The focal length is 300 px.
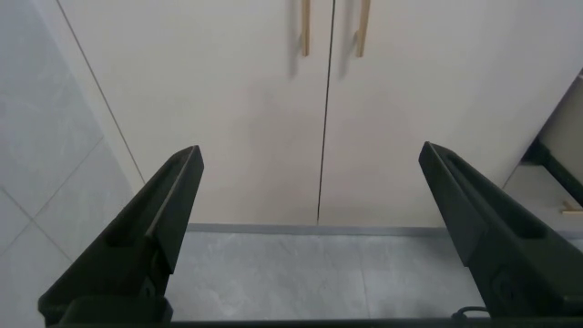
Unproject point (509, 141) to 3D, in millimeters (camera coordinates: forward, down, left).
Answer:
(600, -53, -443)

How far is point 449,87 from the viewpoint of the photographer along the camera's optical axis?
52.0cm

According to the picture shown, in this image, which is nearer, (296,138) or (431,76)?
(431,76)

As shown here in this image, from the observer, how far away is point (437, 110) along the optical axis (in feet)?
1.81

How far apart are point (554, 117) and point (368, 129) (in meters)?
0.35

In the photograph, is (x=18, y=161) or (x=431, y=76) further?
(x=431, y=76)

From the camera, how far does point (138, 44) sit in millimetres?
466

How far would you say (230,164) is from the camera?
648mm

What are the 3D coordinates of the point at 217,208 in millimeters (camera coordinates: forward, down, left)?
(755, 102, 187)

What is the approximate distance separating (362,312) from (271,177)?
43.3 cm

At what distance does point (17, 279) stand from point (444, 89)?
0.73 m

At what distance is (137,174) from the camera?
667 millimetres

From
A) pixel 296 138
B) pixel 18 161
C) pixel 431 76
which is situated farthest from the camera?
pixel 296 138

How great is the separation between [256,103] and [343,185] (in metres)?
0.29

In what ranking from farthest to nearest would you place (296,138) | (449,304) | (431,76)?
(449,304) → (296,138) → (431,76)

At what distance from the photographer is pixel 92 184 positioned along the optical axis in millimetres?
560

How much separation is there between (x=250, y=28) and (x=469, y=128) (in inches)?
17.77

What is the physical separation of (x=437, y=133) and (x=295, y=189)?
0.33 metres

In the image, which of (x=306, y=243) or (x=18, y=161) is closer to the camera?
(x=18, y=161)

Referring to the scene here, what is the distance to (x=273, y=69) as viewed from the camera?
0.50m

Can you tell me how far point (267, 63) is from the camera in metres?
0.49

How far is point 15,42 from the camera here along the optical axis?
396 millimetres

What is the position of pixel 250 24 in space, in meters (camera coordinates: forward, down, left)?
(0.448, -0.216, 0.062)
